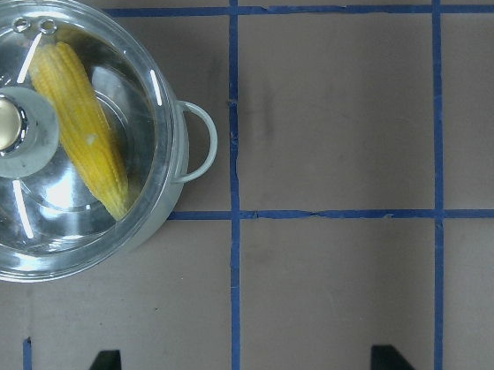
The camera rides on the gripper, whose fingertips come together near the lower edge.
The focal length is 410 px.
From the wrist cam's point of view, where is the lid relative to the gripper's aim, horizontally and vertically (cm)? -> left 13.5, then up 11.0
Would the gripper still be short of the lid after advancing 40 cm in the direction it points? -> No
